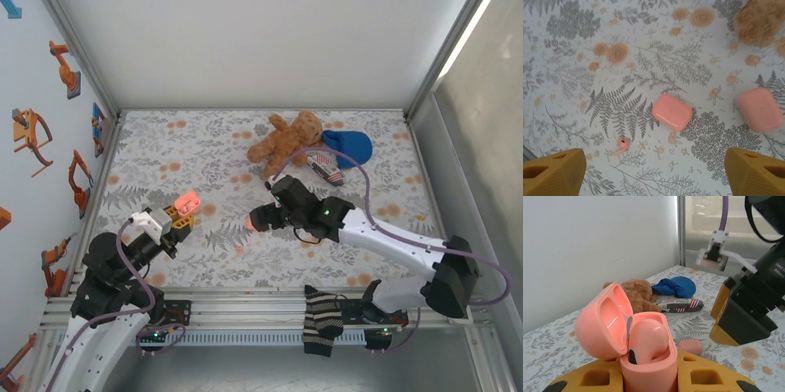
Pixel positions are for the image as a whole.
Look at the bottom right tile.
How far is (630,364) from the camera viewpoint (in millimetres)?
63

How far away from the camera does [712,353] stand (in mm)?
471

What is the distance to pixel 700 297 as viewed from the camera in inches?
28.02

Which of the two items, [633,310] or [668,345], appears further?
[633,310]

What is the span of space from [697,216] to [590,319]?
1022 millimetres

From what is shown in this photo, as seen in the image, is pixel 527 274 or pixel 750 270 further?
pixel 527 274

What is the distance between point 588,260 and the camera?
72.4 cm

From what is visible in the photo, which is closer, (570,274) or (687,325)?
(687,325)

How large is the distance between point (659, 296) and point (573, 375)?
2.219 ft

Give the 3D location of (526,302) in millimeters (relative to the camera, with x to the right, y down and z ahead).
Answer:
(-439, 30, 615)

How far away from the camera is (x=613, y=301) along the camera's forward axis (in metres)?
0.081

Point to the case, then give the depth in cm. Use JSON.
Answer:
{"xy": [649, 366], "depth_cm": 6.1}

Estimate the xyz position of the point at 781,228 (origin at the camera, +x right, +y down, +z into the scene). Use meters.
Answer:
(0.143, -0.073, 0.209)

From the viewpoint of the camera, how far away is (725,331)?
0.753ft

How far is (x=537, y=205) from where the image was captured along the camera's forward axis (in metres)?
0.554

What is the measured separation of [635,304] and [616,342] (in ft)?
1.729

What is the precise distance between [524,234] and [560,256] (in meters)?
0.125

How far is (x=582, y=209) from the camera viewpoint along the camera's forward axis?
25.53 inches
